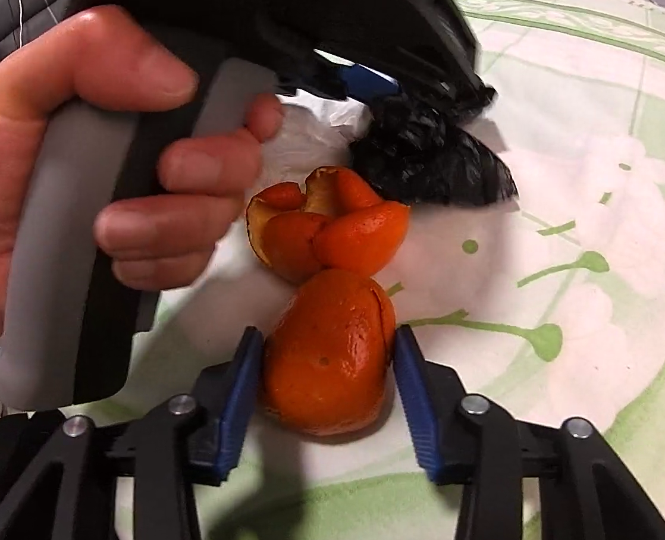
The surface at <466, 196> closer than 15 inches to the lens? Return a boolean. True
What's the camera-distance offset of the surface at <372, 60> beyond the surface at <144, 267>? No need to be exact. 1 inch.
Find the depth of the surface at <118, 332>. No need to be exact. 3 inches.
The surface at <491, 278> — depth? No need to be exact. 5 inches.
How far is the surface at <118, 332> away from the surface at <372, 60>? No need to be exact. 5 inches.
